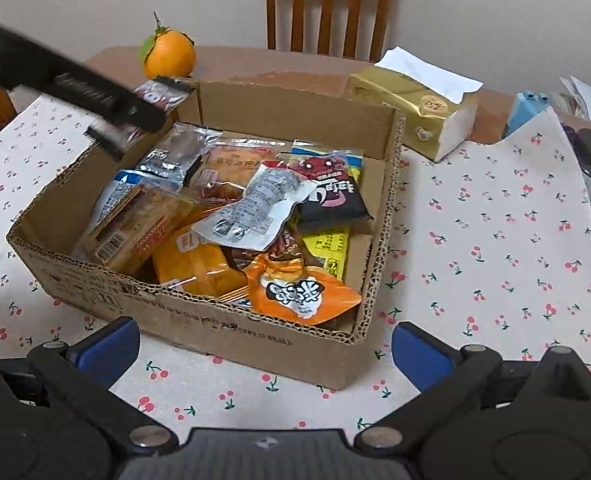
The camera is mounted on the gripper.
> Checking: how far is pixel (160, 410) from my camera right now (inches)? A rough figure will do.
9 inches
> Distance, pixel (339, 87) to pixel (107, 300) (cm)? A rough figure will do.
42 centimeters
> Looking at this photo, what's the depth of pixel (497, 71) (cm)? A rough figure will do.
108 centimeters
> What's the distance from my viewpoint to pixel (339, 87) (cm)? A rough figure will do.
52 centimeters
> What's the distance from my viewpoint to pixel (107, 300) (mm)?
239 millimeters
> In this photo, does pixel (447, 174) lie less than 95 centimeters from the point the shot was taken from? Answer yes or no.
yes
